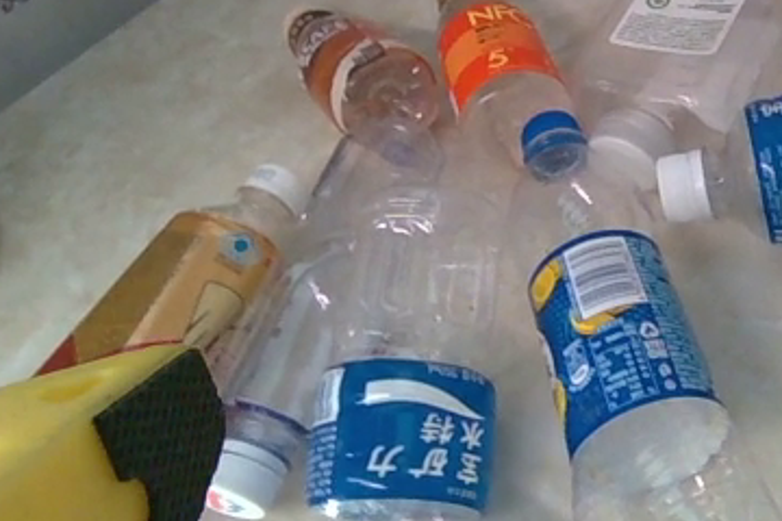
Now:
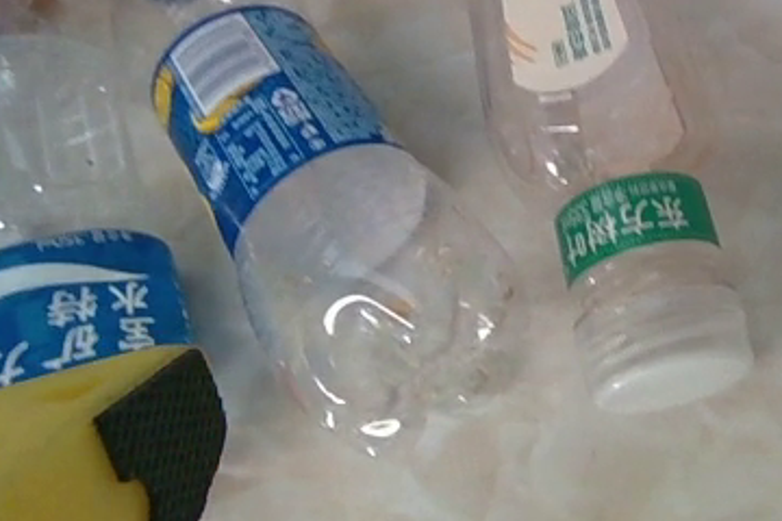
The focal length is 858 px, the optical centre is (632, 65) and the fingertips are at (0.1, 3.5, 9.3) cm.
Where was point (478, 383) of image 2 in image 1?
out of view
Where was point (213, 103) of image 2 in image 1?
[593, 311]
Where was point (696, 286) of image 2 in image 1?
out of view
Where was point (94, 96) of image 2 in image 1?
[487, 253]
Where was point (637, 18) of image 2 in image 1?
out of view
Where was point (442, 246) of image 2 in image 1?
[752, 519]
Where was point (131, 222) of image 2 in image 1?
[484, 367]
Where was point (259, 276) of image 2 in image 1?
[600, 481]
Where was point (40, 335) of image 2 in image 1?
[410, 443]
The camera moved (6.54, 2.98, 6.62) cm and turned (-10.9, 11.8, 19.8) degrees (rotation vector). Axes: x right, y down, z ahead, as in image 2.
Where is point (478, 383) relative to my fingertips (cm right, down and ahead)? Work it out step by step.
Same point in image 1: out of view, so can't triangulate
Estimated depth ≈ 23.7 cm
Right of the camera = (x - centre x) * depth / focal length = (478 - 632) * 23.7 / 858 = -4.3 cm
Down from the camera = (y - centre y) * depth / focal length = (383 - 65) * 23.7 / 858 = 8.8 cm
Offset = (right, down, depth) - fingertips = (-4.3, 8.8, 23.7) - (0.1, 3.5, 9.3) = (-4.4, 5.3, 14.4) cm
If I closed now, would that point be between the fingertips? no
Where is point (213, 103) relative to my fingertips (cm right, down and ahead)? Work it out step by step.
Same point in image 1: (593, 311)
Lens distortion: small
With the camera's turn undone = (593, 311) rotated by (10.9, -11.8, -19.8) degrees = (477, 176)
Parallax in x = 477 - 213 = 264 px
Pixels from centre = 477 - 632 = -155 px
Depth = (focal length * move right - pixels from centre * move ahead) / parallax = (858 * 6.54 - (-155) * 6.62) / 264 = (5611.32 - (-1026.1)) / 264 = 6637.42 / 264 = 25.1 cm
Right of the camera = (x - centre x) * depth / focal length = (213 - 632) * 25.1 / 858 = -12.3 cm
Down from the camera = (y - centre y) * depth / focal length = (103 - 65) * 25.1 / 858 = 1.1 cm
Offset = (right, down, depth) - fingertips = (-12.3, 1.1, 25.1) - (0.1, 3.5, 9.3) = (-12.4, -2.4, 15.8) cm
If I closed now, would that point be between the fingertips? no
